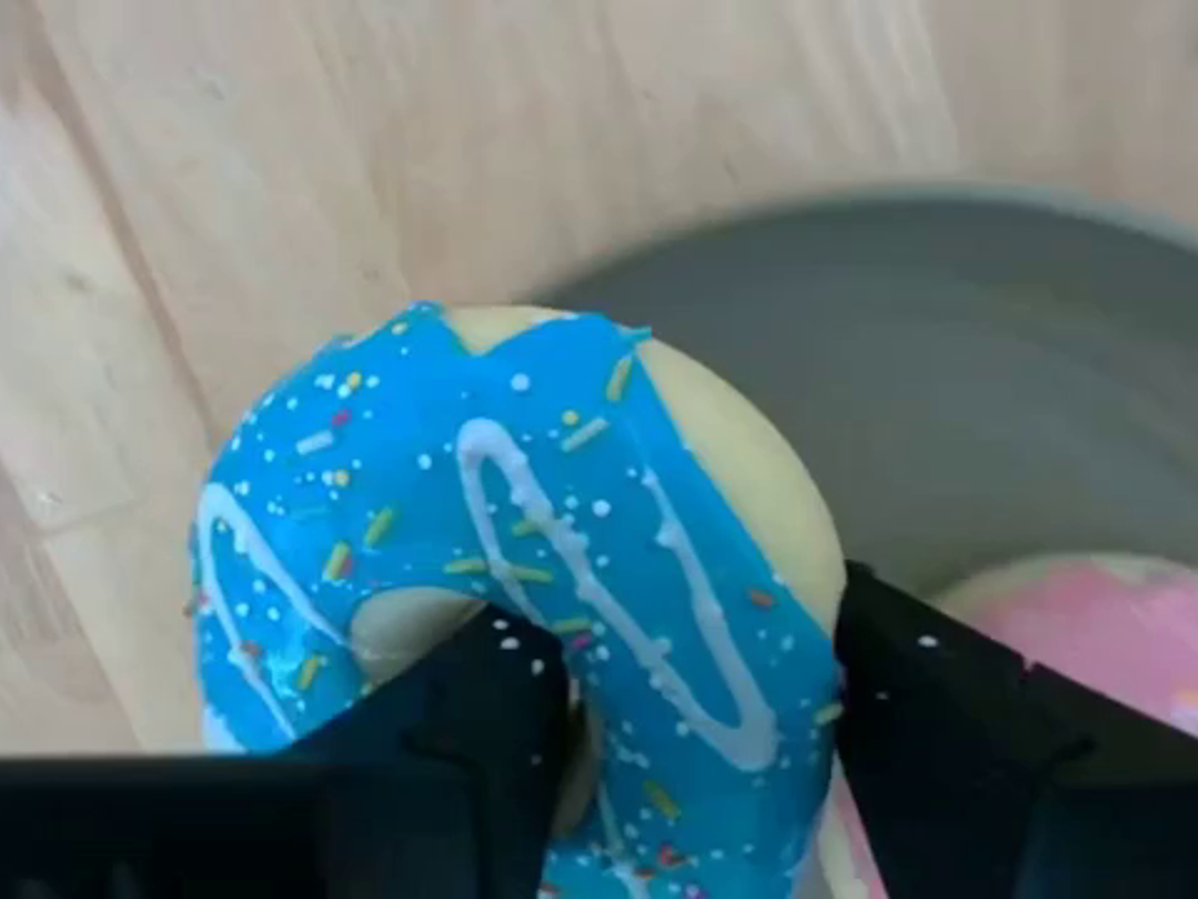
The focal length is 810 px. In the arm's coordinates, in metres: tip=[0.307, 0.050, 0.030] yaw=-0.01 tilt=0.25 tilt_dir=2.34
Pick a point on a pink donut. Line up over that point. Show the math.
Pink donut: pixel (1174, 653)
Where the gripper would land: (692, 588)
Offset right in the image ≈ 0.065 m
Offset up in the image ≈ -0.008 m
Image right, in the arm's axes = (cos(yaw), sin(yaw)) = (cos(-0.01), sin(-0.01)) = (1.000, -0.010)
Image up, in the arm's axes = (-sin(yaw), cos(yaw)) = (0.010, 1.000)
Move = offset right * image right + offset up * image up = 0.065 * (1.000, -0.010) + (-0.008) * (0.010, 1.000) = (0.065, -0.009) m
Goal = tip + move = (0.307, 0.050) + (0.065, -0.009) = (0.372, 0.041) m
Distance to move = sqrt(0.065^2 + (-0.009)^2) = 0.066 m
Lined up to begin with (within 0.02 m)? 0.066 >= 0.02, so no
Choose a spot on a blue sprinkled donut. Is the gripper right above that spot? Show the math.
Blue sprinkled donut: pixel (515, 503)
Where the gripper would land: (692, 588)
Offset right in the image ≈ -0.015 m
Offset up in the image ≈ 0.019 m
Image right, in the arm's axes = (cos(yaw), sin(yaw)) = (cos(-0.01), sin(-0.01)) = (1.000, -0.010)
Image up, in the arm's axes = (-sin(yaw), cos(yaw)) = (0.010, 1.000)
Move = offset right * image right + offset up * image up = -0.015 * (1.000, -0.010) + 0.019 * (0.010, 1.000) = (-0.015, 0.019) m
Goal = tip + move = (0.307, 0.050) + (-0.015, 0.019) = (0.292, 0.069) m
Distance to move = sqrt((-0.015)^2 + 0.019^2) = 0.024 m
Lined up (within 0.02 m)? 0.024 >= 0.02, so no
